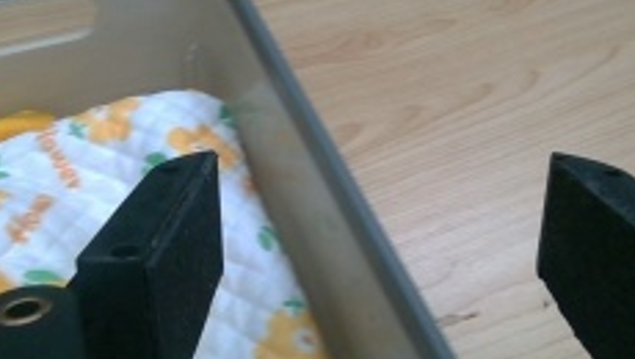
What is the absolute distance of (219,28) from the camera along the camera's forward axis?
261mm

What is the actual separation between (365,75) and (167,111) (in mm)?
129

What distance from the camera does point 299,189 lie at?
21.8 centimetres

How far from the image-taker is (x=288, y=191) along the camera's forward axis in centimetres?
22.9

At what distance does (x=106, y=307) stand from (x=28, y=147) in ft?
0.639

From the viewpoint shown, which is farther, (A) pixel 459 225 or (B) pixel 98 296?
(A) pixel 459 225

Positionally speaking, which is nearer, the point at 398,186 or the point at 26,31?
the point at 26,31

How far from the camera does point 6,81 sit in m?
0.264

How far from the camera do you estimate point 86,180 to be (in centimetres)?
24.3

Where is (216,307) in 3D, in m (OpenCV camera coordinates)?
(-0.036, 0.046, 0.215)

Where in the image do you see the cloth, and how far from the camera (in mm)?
(84,175), 242 mm

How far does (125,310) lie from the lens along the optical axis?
7.2 cm

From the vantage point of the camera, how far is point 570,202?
9.2 cm

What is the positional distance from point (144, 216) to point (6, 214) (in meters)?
0.155

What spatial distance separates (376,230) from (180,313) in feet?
0.326

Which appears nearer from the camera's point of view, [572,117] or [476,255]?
[476,255]

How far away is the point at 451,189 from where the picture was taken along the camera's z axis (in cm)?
29.5

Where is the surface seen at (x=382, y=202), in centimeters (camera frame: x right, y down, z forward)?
(3.1, 1.1, 28.8)
